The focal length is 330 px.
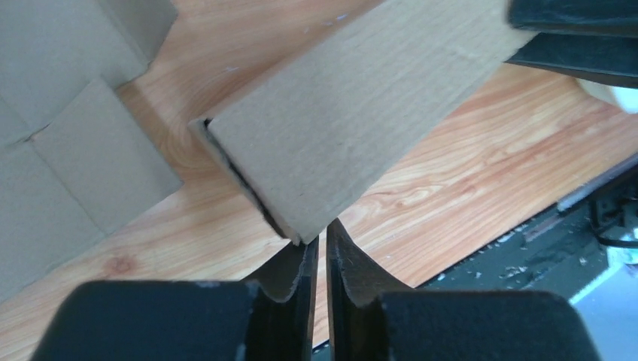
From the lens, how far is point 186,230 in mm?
188

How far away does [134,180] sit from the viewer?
147mm

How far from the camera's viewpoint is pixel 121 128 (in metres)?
0.14

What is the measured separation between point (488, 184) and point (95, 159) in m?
0.28

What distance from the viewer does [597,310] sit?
0.39 meters

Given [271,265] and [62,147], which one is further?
[62,147]

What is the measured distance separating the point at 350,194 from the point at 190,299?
0.09 metres

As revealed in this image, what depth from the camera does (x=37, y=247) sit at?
15.7 cm

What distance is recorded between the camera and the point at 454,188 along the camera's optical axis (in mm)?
268

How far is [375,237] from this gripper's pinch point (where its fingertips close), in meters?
0.10

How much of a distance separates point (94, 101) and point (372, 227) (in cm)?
18.2

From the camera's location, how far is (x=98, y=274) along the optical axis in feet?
0.57

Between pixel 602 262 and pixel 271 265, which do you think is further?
pixel 602 262

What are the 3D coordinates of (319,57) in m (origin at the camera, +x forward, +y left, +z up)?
(0.118, 0.002, 0.046)

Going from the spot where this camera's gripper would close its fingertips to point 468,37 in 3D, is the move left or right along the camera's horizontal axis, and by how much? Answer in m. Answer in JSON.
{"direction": "right", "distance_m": 0.060}

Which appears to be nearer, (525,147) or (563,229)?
(525,147)

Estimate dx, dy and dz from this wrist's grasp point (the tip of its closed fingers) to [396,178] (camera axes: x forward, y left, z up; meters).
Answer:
(0.094, -0.055, 0.021)

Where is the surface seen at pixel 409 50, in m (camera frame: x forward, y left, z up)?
(0.126, -0.033, 0.052)

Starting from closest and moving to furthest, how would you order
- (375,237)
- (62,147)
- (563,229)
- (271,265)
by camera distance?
1. (271,265)
2. (62,147)
3. (375,237)
4. (563,229)

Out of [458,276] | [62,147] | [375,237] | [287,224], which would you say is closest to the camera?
[287,224]

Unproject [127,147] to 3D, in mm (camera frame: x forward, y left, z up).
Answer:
(140, 86, 16)

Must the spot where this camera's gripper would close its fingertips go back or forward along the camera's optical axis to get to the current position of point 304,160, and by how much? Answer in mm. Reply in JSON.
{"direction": "back", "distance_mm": 33}

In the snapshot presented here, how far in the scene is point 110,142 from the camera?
0.14 meters

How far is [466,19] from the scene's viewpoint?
133 millimetres

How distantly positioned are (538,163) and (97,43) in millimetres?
352

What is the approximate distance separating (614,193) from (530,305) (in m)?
0.43

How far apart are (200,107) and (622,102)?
34.0 cm
